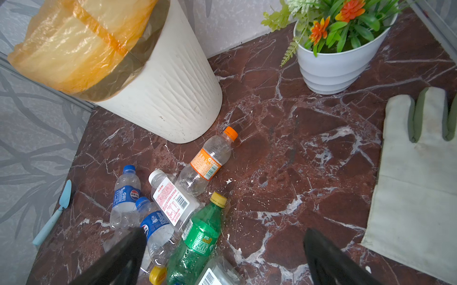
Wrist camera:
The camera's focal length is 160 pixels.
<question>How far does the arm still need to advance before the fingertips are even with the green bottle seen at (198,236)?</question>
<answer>The green bottle seen at (198,236): 11.6 cm.</answer>
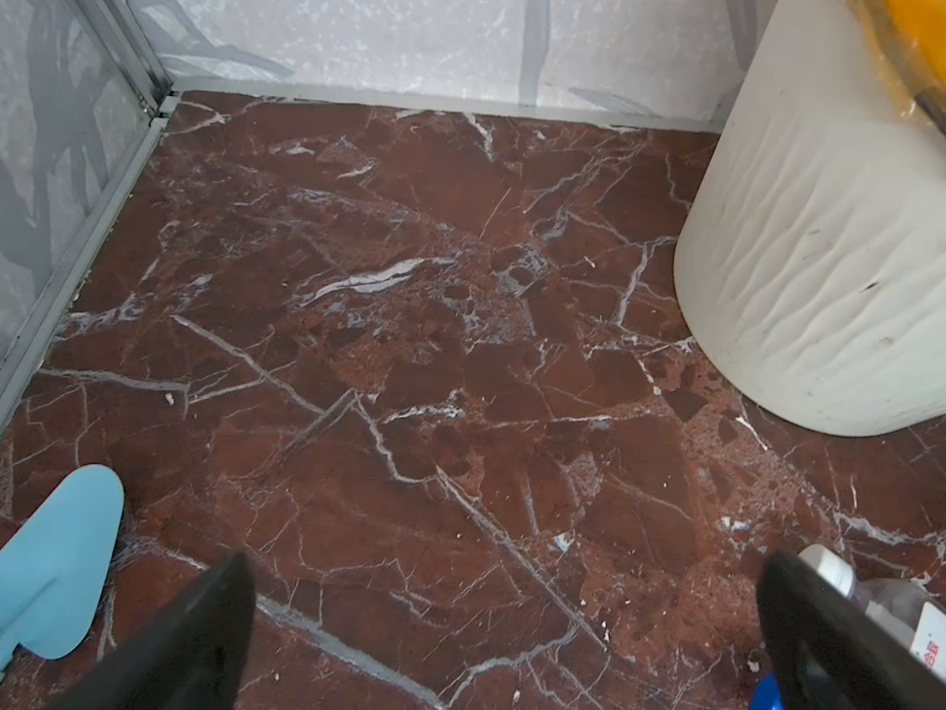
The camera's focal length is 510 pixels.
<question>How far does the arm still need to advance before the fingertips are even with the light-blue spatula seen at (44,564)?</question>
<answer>The light-blue spatula seen at (44,564): 13.6 cm.</answer>
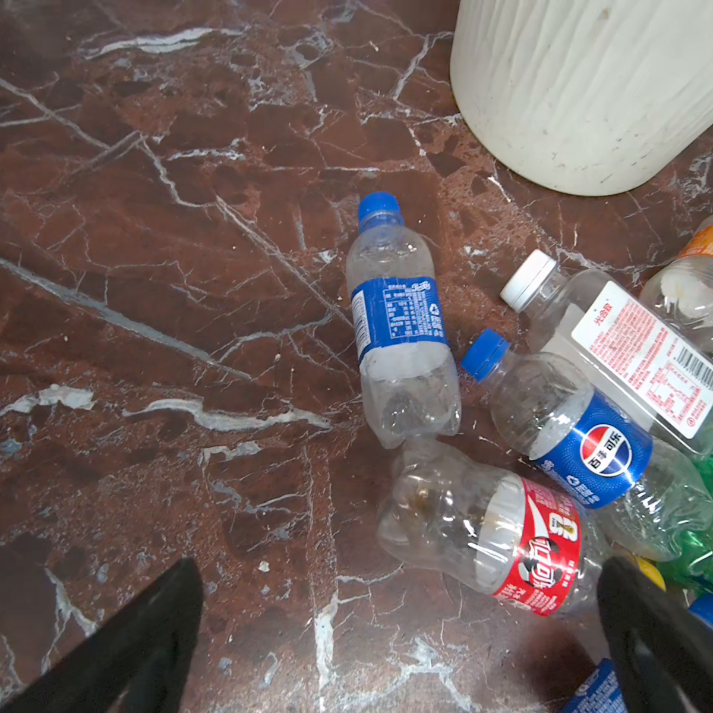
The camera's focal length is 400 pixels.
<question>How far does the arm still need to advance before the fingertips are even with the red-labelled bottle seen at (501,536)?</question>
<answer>The red-labelled bottle seen at (501,536): 7.7 cm.</answer>
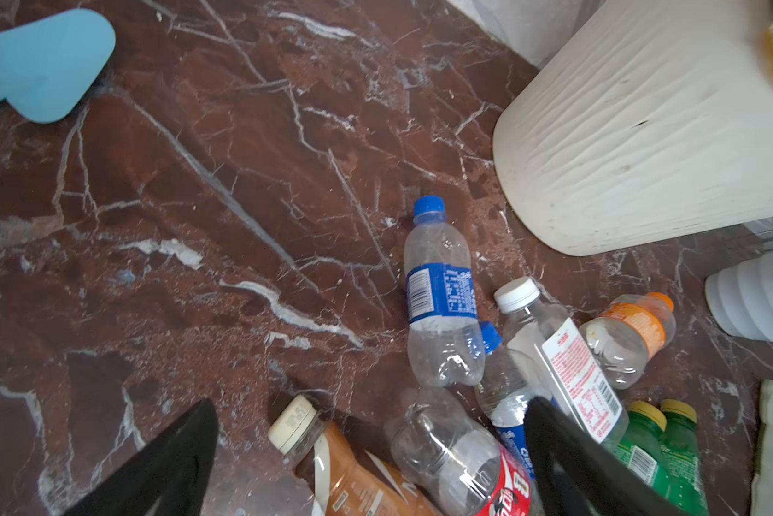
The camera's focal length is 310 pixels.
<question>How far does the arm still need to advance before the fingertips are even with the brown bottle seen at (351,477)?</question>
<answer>The brown bottle seen at (351,477): 5.4 cm.</answer>
